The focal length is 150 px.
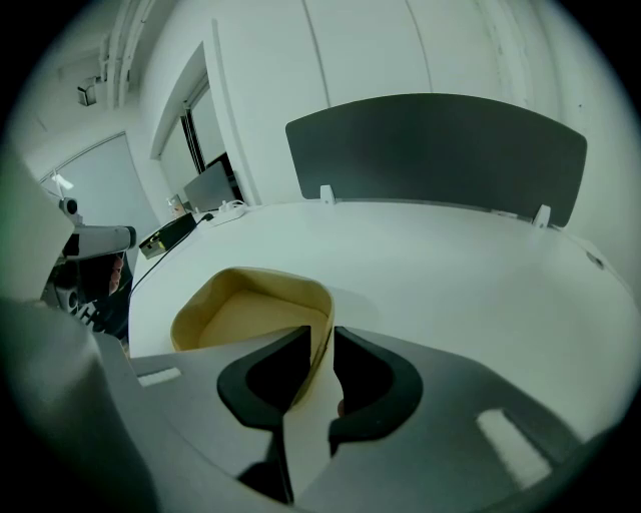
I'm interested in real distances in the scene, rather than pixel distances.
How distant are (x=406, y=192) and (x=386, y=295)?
290mm

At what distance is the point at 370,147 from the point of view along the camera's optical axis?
302 millimetres

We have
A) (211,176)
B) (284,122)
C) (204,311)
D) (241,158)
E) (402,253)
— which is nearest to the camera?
(204,311)

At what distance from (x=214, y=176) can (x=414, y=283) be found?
924mm

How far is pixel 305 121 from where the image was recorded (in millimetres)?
320

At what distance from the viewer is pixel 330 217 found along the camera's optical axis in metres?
0.361

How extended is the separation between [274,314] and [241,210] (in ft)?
1.761

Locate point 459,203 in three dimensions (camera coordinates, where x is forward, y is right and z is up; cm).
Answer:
(27.5, 32.6, 11.8)

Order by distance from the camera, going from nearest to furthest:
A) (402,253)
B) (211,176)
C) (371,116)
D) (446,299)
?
(446,299) → (402,253) → (371,116) → (211,176)

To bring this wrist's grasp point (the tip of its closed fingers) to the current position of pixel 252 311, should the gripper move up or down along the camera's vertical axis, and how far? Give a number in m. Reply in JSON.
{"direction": "down", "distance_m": 0.020}

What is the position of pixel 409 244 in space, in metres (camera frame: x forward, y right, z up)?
(0.224, 0.141, 0.014)

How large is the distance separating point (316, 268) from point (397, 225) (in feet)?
0.593

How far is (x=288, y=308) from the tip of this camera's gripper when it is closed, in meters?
0.075

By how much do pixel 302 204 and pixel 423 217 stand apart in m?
0.360

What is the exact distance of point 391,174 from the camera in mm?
320

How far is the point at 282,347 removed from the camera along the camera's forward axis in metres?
0.072

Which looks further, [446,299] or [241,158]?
[241,158]

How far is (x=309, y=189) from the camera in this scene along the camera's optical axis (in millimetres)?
451

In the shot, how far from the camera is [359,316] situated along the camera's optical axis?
0.496 feet

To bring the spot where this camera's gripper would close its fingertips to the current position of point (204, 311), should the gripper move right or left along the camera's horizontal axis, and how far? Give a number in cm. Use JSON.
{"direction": "left", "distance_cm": 14.5}

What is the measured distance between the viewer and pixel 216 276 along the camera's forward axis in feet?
0.579

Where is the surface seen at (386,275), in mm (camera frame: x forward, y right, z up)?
(188, 84, -28)

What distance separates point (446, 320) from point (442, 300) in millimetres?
26

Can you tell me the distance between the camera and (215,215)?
55.7cm

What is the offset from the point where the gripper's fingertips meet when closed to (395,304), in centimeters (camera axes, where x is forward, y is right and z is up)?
(4.6, 8.8, -0.3)

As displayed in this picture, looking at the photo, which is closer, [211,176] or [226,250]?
[226,250]

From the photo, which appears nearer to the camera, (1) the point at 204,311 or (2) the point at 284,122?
(1) the point at 204,311
